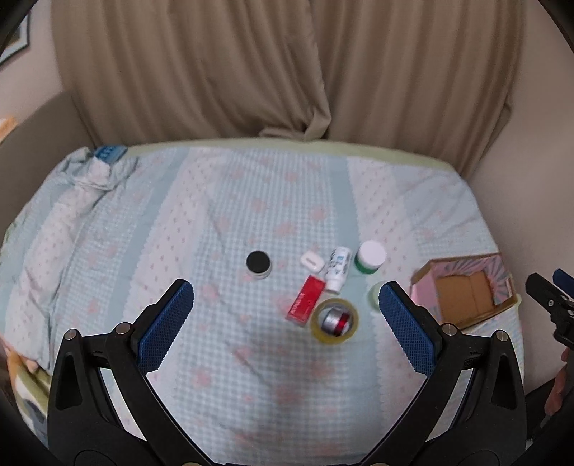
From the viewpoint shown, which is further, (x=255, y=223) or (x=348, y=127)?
(x=348, y=127)

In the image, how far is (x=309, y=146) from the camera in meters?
0.808

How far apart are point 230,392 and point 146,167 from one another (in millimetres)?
775

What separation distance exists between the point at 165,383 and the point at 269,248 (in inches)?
16.31

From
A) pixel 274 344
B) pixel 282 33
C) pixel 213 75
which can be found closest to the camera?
pixel 274 344

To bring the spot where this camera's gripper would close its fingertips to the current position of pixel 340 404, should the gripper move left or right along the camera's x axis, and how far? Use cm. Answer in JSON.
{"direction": "right", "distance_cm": 10.7}

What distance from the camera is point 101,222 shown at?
552 mm

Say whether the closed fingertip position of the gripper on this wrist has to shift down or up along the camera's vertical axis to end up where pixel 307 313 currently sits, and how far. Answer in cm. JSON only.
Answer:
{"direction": "down", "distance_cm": 15.1}

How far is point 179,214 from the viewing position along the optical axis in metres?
0.585

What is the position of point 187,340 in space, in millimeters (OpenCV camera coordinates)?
(-213, 254, 386)

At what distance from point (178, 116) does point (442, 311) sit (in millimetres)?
1146

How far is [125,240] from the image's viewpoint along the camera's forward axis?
519 mm

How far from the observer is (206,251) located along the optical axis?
52.8 centimetres

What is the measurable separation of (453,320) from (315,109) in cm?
82.0

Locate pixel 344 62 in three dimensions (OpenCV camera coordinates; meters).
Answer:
(0.205, -0.570, 0.623)

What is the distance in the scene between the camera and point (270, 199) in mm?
640

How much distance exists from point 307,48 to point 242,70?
0.832ft

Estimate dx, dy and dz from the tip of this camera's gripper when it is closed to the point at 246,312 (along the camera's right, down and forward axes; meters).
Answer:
(-0.088, 0.163, 0.313)

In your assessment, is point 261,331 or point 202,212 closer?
point 261,331

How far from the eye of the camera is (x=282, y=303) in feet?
1.517

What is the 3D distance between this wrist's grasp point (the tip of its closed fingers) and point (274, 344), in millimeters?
350

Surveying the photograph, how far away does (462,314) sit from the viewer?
0.382 m

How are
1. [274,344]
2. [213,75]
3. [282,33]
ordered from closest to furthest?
1. [274,344]
2. [282,33]
3. [213,75]

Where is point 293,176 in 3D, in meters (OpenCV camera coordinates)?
(0.020, -0.146, 0.700)

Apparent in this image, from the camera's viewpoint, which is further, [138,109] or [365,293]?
[138,109]

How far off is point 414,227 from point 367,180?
22.4 cm

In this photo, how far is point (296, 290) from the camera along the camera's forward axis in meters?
0.484
